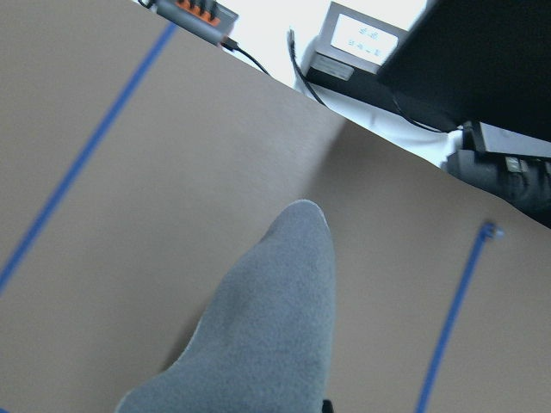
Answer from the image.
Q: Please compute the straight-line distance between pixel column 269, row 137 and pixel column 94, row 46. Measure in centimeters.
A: About 19.9cm
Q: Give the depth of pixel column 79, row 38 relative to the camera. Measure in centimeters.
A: About 40.2cm
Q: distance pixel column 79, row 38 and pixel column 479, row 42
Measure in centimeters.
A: About 37.9cm
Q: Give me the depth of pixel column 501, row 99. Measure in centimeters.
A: About 40.6cm
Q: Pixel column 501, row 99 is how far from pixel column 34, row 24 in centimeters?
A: About 47.8cm
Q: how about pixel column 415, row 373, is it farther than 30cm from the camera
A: Yep
